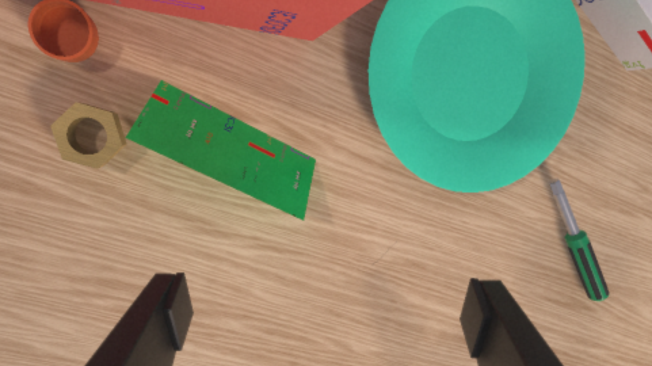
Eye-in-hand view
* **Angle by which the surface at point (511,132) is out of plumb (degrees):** 63 degrees
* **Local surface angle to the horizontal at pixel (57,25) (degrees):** 0 degrees
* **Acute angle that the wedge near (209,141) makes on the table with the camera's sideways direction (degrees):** 28 degrees
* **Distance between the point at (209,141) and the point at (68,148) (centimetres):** 8 centimeters
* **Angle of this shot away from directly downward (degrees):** 17 degrees
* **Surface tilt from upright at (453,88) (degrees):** 90 degrees
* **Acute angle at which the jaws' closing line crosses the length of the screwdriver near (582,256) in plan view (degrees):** 60 degrees
